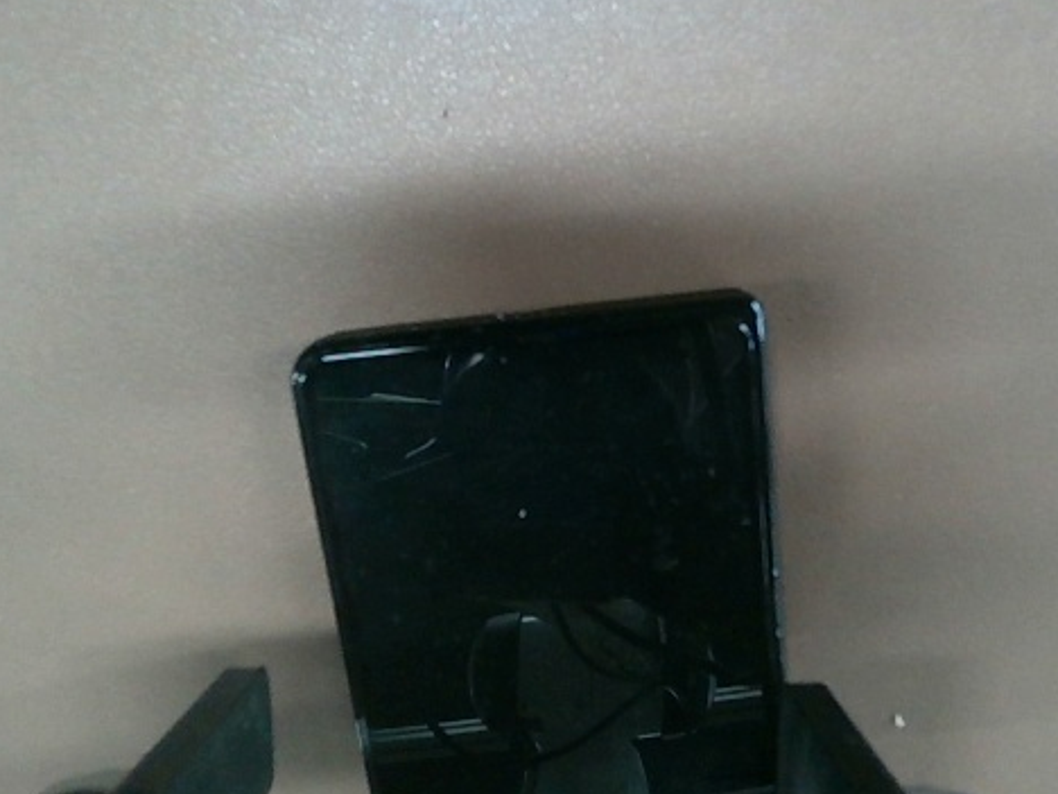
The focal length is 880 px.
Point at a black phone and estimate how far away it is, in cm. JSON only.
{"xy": [539, 485], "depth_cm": 13.1}
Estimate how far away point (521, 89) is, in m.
0.131
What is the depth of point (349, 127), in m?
0.132
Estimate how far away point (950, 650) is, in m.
0.153
